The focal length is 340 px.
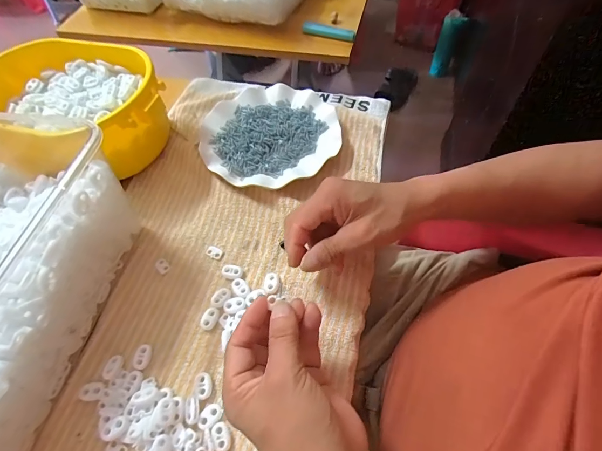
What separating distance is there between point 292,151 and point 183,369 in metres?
0.281

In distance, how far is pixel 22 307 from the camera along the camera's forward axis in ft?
0.863

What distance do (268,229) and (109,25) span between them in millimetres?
649

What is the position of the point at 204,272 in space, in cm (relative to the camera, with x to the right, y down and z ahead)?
(-10.5, 5.1, 36.7)

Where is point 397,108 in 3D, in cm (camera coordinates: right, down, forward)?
(41.0, -49.6, 142.0)

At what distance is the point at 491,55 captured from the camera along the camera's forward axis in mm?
811

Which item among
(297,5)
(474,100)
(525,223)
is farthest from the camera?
(474,100)

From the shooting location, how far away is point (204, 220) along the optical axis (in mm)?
405

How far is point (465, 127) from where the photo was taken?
3.126 ft

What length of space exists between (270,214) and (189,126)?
0.658ft

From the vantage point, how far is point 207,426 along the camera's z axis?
0.935 ft

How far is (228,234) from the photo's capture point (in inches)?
15.45

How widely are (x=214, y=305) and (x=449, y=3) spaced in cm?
150.4

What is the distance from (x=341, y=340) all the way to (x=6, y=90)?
54.7 centimetres

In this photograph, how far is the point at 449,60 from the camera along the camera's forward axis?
4.083 ft

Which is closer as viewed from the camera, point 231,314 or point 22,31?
point 231,314

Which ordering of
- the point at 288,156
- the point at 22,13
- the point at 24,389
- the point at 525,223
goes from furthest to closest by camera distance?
the point at 22,13
the point at 288,156
the point at 525,223
the point at 24,389

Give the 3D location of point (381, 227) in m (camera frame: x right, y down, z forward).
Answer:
(0.070, 0.002, 0.290)

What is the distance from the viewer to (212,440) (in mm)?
278

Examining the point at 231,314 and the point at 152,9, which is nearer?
the point at 231,314

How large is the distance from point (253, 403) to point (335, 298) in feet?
0.458

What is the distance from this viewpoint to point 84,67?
0.443 meters

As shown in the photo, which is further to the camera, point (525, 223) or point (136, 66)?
point (136, 66)
